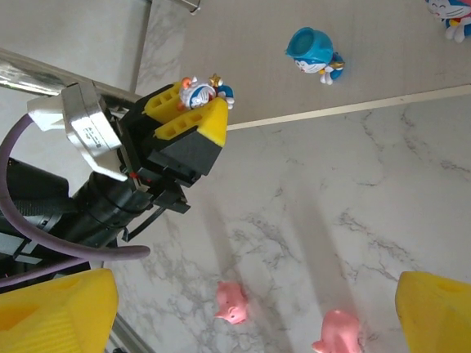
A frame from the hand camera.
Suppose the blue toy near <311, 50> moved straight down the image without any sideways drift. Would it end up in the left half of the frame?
No
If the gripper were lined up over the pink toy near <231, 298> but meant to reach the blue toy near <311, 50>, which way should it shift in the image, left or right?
Right
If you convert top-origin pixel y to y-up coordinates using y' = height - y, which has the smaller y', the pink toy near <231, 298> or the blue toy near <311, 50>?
The pink toy
